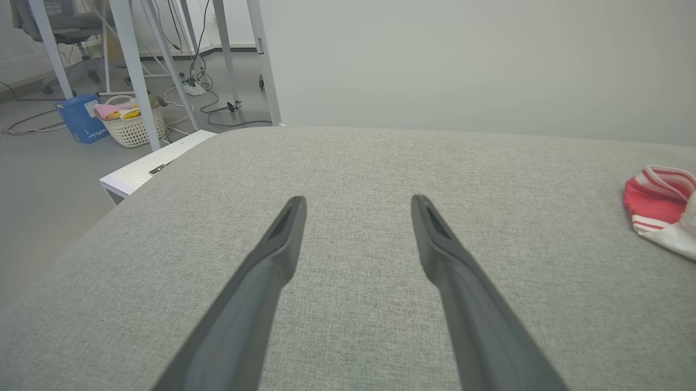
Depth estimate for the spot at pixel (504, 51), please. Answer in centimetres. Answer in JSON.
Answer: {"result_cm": 51.0}
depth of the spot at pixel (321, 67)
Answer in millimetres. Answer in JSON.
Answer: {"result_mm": 607}
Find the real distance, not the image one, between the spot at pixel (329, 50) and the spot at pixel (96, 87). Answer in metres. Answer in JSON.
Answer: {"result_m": 2.259}
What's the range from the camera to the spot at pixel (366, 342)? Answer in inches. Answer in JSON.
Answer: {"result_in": 6.6}
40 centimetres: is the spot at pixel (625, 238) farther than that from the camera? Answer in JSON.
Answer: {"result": false}
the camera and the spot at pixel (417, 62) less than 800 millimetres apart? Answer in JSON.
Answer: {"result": true}
